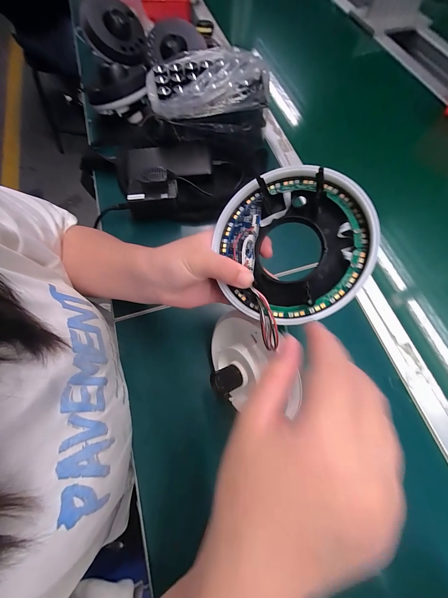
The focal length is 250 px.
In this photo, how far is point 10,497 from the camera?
16.4cm

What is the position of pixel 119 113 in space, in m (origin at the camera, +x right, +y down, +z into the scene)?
(-0.202, -0.363, 0.483)

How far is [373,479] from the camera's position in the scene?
108 mm

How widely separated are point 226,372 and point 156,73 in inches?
19.83

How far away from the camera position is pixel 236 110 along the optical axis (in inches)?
16.87

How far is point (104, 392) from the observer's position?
0.821 feet

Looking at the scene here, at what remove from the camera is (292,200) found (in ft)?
0.727

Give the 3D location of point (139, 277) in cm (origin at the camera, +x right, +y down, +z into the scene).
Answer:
(-8.3, -2.2, 24.4)

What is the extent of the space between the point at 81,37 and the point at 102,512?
0.830m

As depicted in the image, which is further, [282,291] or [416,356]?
[416,356]

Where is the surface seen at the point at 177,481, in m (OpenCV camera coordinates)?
(-0.053, 0.211, 0.287)

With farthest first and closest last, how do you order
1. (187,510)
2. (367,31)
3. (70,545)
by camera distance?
(367,31), (187,510), (70,545)

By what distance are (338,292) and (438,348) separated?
2.257ft

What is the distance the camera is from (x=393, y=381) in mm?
321

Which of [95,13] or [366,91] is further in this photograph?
[366,91]

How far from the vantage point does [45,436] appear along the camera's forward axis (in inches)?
7.66

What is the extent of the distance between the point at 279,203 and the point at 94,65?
65.8 centimetres

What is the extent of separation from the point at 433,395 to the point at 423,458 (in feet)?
0.252

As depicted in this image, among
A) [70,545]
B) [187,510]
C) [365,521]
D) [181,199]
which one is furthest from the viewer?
[181,199]

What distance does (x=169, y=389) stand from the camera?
0.345m

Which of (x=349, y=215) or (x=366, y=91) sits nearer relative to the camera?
(x=349, y=215)

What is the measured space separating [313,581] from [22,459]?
19.4 centimetres

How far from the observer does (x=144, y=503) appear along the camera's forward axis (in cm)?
27.3
